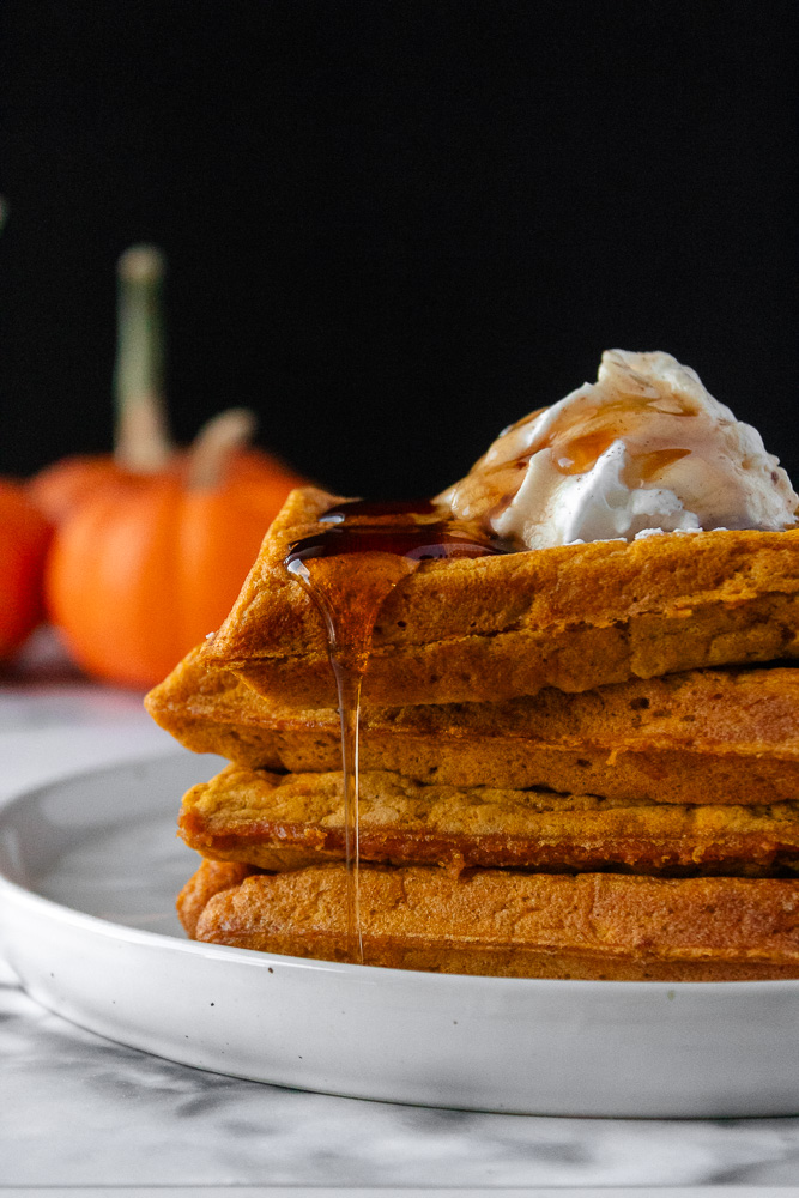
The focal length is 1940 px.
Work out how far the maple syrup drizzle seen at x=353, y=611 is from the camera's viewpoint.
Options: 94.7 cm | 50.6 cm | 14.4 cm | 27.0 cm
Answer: 27.0 cm
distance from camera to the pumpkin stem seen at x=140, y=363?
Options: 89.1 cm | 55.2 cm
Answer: 55.2 cm
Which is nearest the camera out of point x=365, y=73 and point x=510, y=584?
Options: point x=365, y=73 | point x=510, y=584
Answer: point x=510, y=584
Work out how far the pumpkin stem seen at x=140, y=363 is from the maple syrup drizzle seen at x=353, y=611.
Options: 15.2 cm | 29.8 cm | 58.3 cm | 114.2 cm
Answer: 29.8 cm
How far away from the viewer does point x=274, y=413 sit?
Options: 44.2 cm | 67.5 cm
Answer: 67.5 cm
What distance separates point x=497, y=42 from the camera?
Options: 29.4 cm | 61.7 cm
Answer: 61.7 cm
